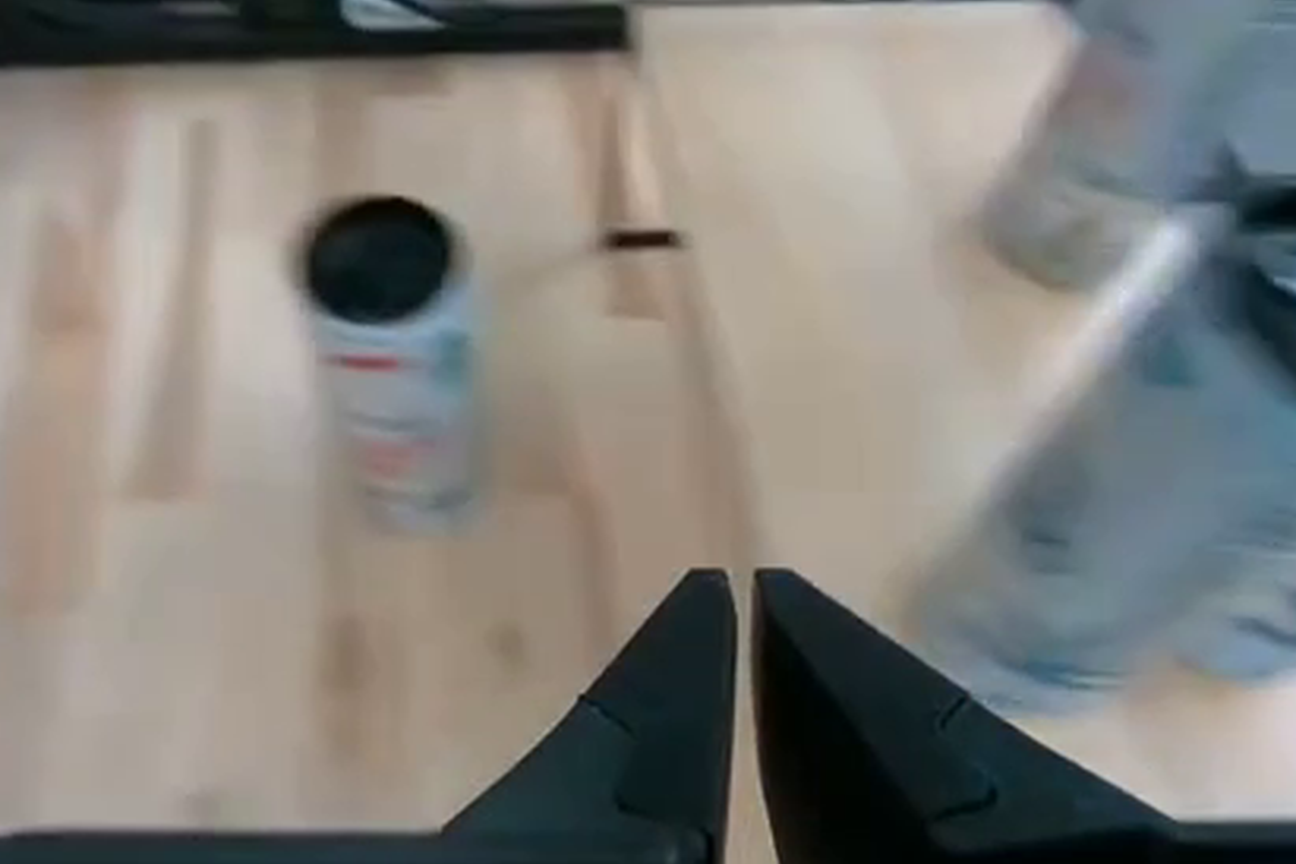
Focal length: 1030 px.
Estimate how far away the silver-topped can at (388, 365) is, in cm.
34.8
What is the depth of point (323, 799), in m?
0.395
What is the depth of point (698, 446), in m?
0.494
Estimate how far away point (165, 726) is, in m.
0.402
